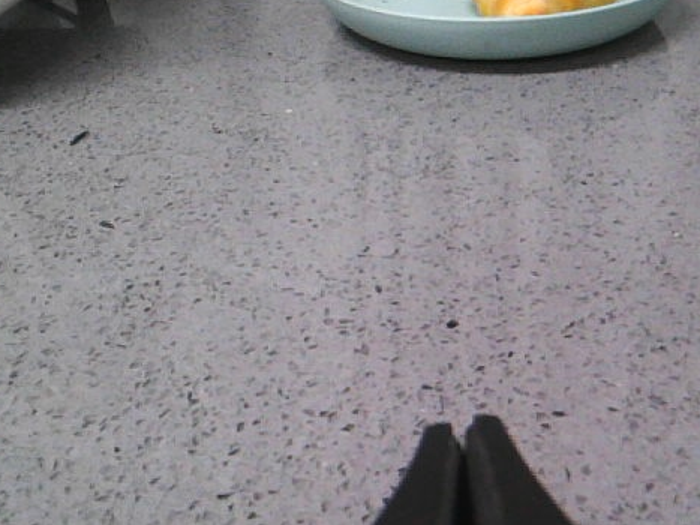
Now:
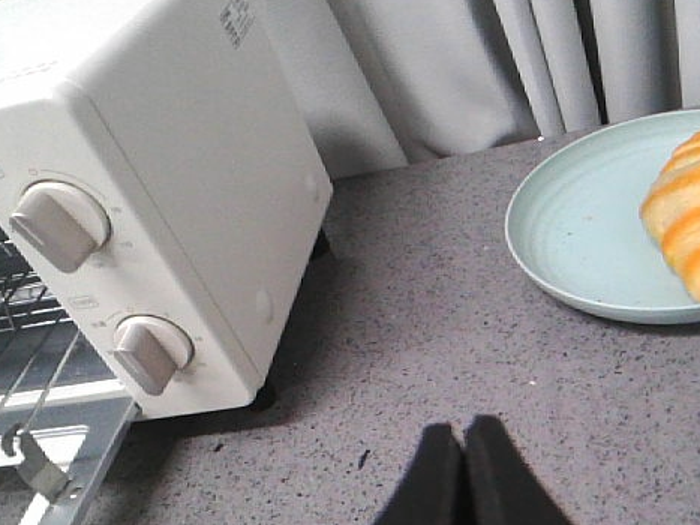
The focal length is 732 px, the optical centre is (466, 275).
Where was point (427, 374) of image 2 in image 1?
[186, 83]
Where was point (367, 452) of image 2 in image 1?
[86, 133]
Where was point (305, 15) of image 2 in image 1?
out of view
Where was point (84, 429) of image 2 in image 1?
out of view
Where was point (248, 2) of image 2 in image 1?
out of view
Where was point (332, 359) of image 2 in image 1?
[70, 67]
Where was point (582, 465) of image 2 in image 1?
[346, 153]
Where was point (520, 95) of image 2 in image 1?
out of view
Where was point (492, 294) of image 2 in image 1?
[284, 36]
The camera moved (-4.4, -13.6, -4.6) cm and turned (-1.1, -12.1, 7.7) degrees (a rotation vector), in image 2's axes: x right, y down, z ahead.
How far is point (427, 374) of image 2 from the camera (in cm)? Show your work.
Match in image 1: (186, 83)
Lens distortion: small
Without the rotation = (186, 83) rotated by (1.1, 12.1, -7.7) degrees = (329, 107)
Parallax in y = 107 − 374 = -267 px
Pixels from centre = 107 − 275 = -168 px
Depth = (focal length × move down − pixels from centre × move ahead) / parallax = (732 × (-13.6) − (-168) × (-4.6)) / (-267) = (-9955.2 − 772.8) / (-267) = -10728 / (-267) = 40.2 cm
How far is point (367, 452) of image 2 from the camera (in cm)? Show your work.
Match in image 1: (86, 133)
Lens distortion: small
Without the rotation = (86, 133) rotated by (1.1, 12.1, -7.7) degrees = (249, 169)
Parallax in y = 169 − 452 = -283 px
Pixels from centre = 169 − 275 = -106 px
Depth = (focal length × move down − pixels from centre × move ahead) / parallax = (732 × (-13.6) − (-106) × (-4.6)) / (-283) = (-9955.2 − 487.6) / (-283) = -10442.8 / (-283) = 36.9 cm
